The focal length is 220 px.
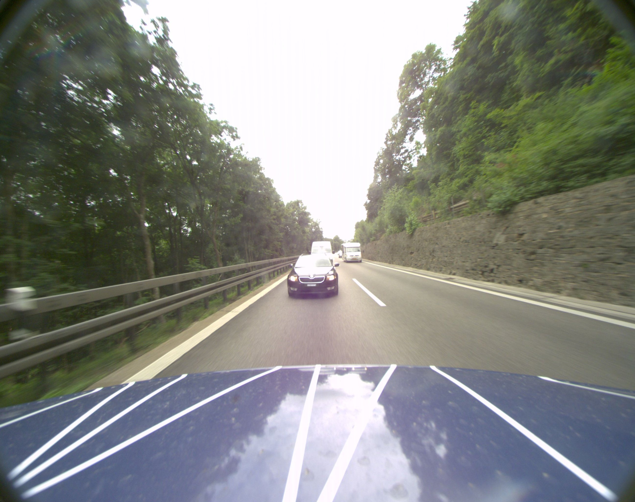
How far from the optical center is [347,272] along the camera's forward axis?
16611mm

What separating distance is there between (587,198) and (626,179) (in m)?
0.72

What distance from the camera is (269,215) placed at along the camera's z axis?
98.8 feet

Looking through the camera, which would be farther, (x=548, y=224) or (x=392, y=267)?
(x=392, y=267)

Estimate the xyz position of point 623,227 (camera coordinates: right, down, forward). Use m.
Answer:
(7.17, -0.60, 5.25)

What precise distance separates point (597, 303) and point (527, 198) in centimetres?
432

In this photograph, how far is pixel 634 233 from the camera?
5010 millimetres

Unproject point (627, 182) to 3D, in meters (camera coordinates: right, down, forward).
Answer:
(7.52, -1.71, 5.43)

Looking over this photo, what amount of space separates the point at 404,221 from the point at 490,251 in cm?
1223

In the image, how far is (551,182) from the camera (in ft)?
25.2

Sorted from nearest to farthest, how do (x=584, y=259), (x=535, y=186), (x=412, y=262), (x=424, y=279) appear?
1. (x=584, y=259)
2. (x=535, y=186)
3. (x=424, y=279)
4. (x=412, y=262)

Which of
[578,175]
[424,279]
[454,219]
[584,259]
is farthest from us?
[454,219]

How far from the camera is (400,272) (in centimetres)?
1542

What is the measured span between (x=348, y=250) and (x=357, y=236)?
63.0 feet

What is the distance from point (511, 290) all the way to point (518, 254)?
4.29 ft

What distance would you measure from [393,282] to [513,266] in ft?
14.9

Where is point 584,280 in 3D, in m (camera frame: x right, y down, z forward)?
(6.87, 0.71, 5.76)

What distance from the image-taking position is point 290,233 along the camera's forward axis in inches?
1852

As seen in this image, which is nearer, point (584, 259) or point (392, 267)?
point (584, 259)

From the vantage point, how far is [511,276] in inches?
312

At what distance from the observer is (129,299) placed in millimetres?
4037

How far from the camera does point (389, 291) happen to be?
8879 mm
